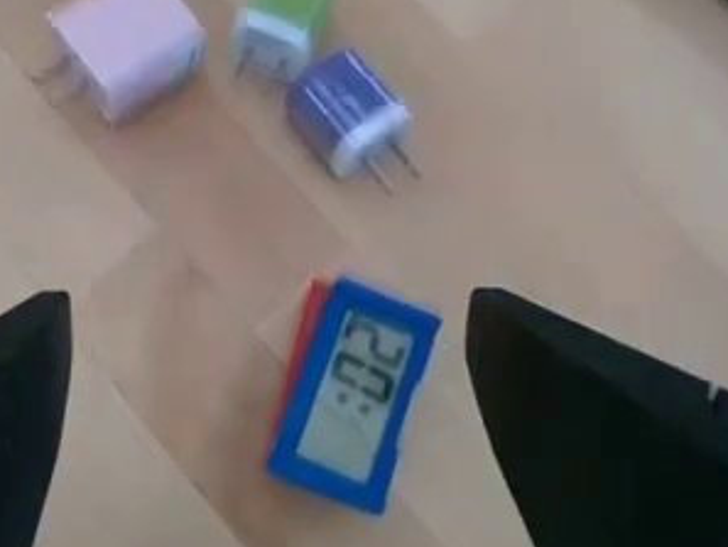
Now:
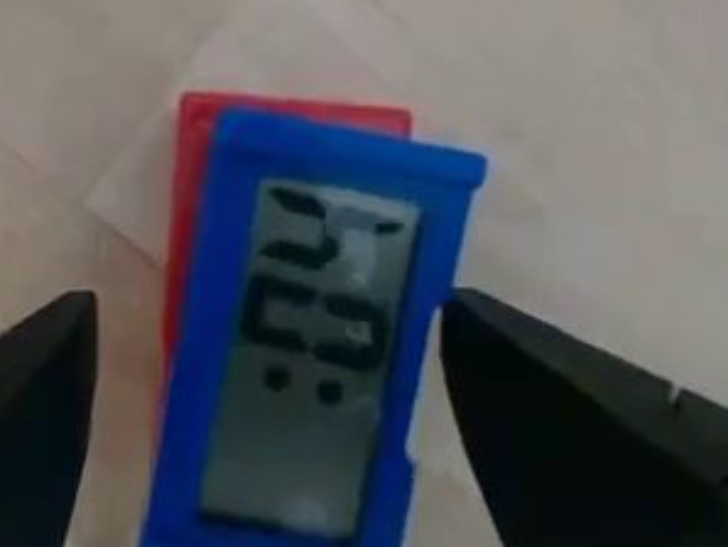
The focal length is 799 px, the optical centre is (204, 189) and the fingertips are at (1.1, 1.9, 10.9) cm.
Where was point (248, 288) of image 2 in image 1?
[336, 354]
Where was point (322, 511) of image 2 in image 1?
[353, 466]
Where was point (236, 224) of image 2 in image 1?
[335, 326]
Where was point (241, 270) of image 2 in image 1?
[334, 346]
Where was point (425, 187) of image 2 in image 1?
[415, 331]
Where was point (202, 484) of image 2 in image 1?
[300, 441]
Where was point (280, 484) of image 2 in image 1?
[335, 450]
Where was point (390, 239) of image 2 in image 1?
[400, 348]
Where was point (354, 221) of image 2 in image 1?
[385, 336]
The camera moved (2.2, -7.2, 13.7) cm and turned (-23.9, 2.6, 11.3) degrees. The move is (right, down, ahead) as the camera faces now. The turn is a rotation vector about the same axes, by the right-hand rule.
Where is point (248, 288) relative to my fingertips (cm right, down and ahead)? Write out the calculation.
In image 1: (336, 354)
Lens distortion: small
With the camera's turn undone = (336, 354) rotated by (23.9, -2.6, -11.3) degrees = (296, -8)
Disparity in y = -8 - 288 = -296 px
Pixels from centre = -8 - 189 = -197 px
Depth = (focal length * move down - pixels from centre * move ahead) / disparity = (799 * (-7.2) - (-197) * 13.7) / (-296) = (-5752.8 - (-2698.9)) / (-296) = -3053.9 / (-296) = 10.3 cm
Right of the camera = (x - centre x) * depth / focal length = (248 - 204) * 10.3 / 799 = 0.6 cm
Down from the camera = (y - centre y) * depth / focal length = (288 - 189) * 10.3 / 799 = 1.3 cm
Offset = (right, down, depth) - fingertips = (0.6, 1.3, 10.3) - (1.1, 1.9, 10.9) = (-0.5, -0.6, -0.6) cm
If I closed now, would that point be between the fingertips? yes
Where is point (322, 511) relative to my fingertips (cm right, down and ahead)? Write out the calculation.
In image 1: (353, 466)
Lens distortion: small
With the camera's turn undone = (353, 466) rotated by (23.9, -2.6, -11.3) degrees = (326, 95)
Disparity in y = 95 - 511 = -416 px
Pixels from centre = 95 - 189 = -94 px
Depth = (focal length * move down - pixels from centre * move ahead) / disparity = (799 * (-7.2) - (-94) * 13.7) / (-416) = (-5752.8 - (-1287.8)) / (-416) = -4465 / (-416) = 10.7 cm
Right of the camera = (x - centre x) * depth / focal length = (322 - 204) * 10.7 / 799 = 1.6 cm
Down from the camera = (y - centre y) * depth / focal length = (511 - 189) * 10.7 / 799 = 4.3 cm
Offset = (right, down, depth) - fingertips = (1.6, 4.3, 10.7) - (1.1, 1.9, 10.9) = (0.5, 2.4, -0.2) cm
If I closed now, would that point be between the fingertips? no
